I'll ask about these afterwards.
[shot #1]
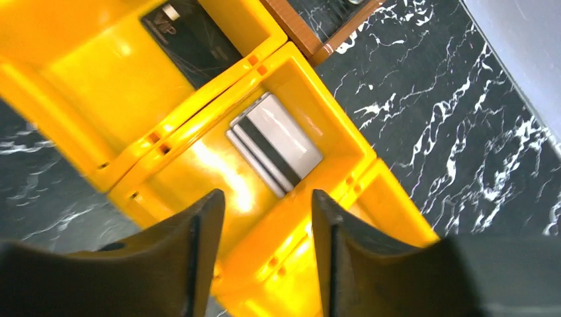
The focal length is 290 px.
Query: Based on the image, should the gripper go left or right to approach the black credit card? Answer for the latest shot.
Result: left
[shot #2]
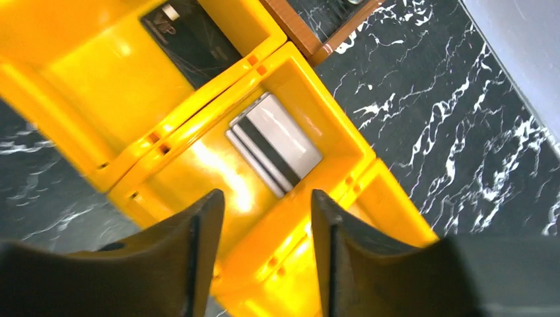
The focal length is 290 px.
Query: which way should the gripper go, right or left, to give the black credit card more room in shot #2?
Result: right
